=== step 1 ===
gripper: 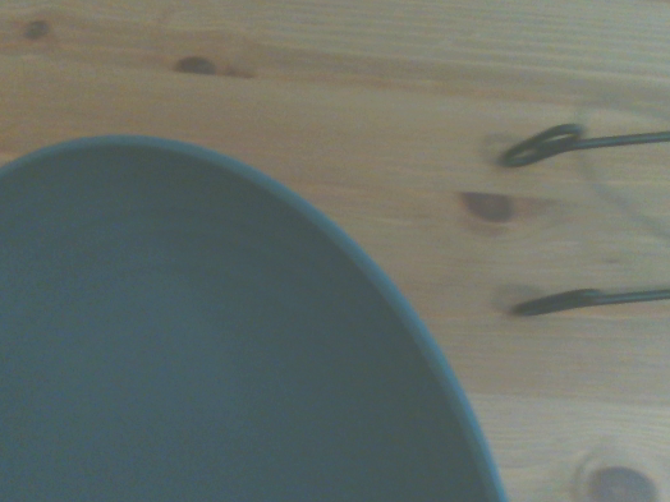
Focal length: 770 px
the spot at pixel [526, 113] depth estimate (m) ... 0.37
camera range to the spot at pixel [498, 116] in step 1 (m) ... 0.37
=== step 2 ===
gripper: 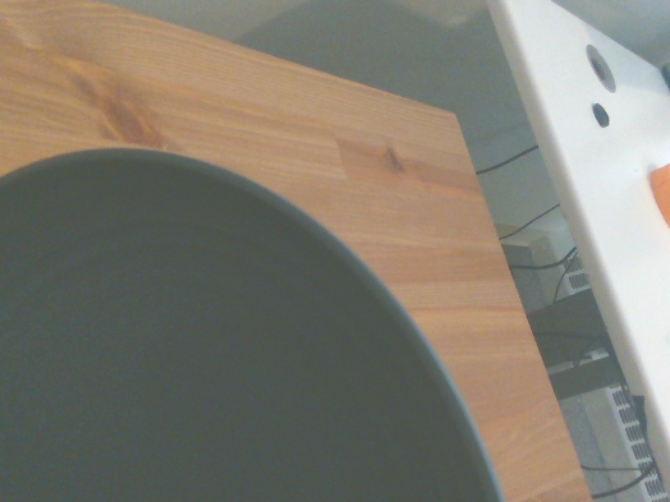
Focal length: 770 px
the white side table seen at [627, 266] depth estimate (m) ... 0.79
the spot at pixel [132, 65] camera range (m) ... 0.42
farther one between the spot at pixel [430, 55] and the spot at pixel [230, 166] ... spot at pixel [430, 55]
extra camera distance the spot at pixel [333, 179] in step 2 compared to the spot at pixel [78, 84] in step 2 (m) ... 0.12
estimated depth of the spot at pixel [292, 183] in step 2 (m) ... 0.48
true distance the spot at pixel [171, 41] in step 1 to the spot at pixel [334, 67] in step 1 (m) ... 0.08
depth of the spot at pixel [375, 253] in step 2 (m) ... 0.52
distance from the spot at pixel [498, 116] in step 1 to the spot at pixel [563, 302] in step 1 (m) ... 0.09
